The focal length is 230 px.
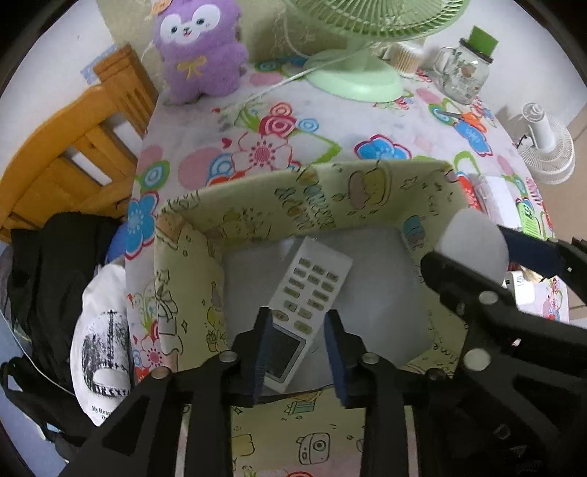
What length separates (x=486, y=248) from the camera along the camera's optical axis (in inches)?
3.36

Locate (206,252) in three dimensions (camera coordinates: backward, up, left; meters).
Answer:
(-0.154, 0.002, 0.065)

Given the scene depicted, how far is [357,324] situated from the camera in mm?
181

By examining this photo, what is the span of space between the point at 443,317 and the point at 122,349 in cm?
48.4

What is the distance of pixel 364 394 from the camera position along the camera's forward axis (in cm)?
6.5

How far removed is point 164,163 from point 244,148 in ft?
0.362

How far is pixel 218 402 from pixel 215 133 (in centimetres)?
29.4

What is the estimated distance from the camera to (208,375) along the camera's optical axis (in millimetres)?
64

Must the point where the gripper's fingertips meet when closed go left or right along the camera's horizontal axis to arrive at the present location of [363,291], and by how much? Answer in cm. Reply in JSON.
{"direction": "right", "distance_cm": 5.9}

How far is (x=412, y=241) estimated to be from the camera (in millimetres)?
180

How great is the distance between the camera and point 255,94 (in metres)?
0.271

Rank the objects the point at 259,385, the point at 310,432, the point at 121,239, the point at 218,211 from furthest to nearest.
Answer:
the point at 121,239, the point at 218,211, the point at 310,432, the point at 259,385

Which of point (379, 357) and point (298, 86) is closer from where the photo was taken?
point (379, 357)

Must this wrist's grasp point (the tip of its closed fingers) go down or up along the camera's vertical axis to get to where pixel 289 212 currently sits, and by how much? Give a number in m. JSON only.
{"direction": "up", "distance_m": 0.063}

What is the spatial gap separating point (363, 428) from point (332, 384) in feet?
0.265

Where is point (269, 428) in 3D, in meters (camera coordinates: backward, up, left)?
(-0.107, -0.104, 0.016)

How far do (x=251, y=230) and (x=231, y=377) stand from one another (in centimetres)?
11.2

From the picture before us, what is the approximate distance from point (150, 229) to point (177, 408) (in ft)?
0.722

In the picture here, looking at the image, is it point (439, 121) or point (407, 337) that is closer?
point (407, 337)

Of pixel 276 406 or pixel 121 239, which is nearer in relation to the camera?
pixel 276 406

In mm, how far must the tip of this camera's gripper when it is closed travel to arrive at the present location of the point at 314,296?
40

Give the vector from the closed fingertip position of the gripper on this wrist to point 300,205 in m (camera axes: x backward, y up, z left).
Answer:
(-0.009, 0.067, -0.003)

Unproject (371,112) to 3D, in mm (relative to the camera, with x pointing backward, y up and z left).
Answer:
(-259, 204, -108)

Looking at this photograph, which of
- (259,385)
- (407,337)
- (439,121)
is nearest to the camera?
(259,385)

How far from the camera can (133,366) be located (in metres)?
0.320

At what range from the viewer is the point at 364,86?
0.256 m

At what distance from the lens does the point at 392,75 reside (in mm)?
268
